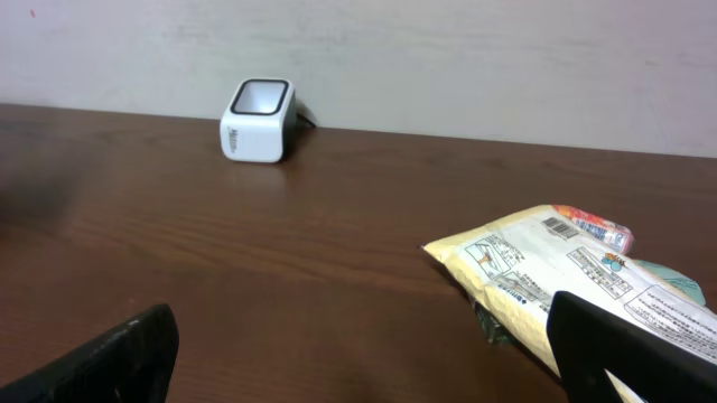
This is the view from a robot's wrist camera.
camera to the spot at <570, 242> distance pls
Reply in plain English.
Close to 28.4 cm.
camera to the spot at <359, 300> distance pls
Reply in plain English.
Close to 30.8 cm.
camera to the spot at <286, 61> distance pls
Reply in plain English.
Close to 56.7 cm.
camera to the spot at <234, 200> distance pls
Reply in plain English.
Close to 43.5 cm.
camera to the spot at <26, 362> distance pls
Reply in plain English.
Close to 25.9 cm.
